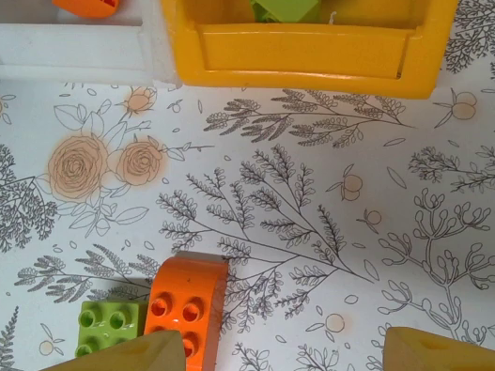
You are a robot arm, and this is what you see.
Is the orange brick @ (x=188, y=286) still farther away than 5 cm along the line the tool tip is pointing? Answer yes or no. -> Yes
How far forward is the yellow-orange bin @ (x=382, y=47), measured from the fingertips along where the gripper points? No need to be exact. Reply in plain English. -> 10 cm along the approach axis.
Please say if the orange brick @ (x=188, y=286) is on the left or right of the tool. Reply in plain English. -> Left, as far as I can tell.
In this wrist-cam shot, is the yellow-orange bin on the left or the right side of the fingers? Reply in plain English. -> Right, no doubt.
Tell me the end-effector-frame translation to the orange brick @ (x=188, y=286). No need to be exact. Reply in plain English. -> Shift 4 cm left, 4 cm down and 7 cm forward.
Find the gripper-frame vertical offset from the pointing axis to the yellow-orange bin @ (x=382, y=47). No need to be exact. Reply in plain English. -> Move 7 cm up.
